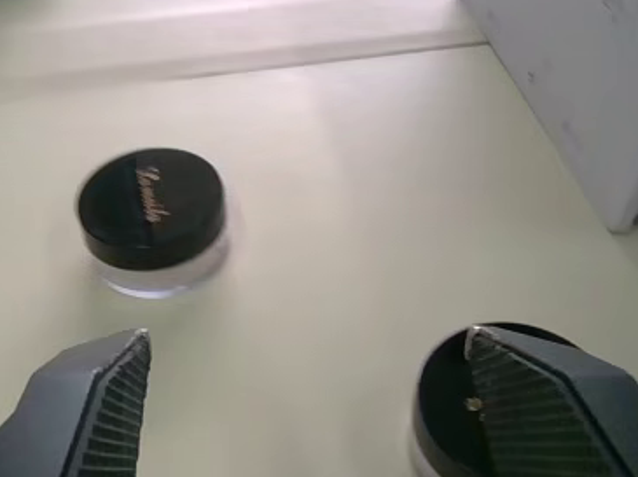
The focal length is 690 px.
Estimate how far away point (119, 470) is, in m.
0.076
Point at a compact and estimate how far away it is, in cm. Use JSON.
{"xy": [152, 203], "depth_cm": 23.2}
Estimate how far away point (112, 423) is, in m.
0.075
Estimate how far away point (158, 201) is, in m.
0.233
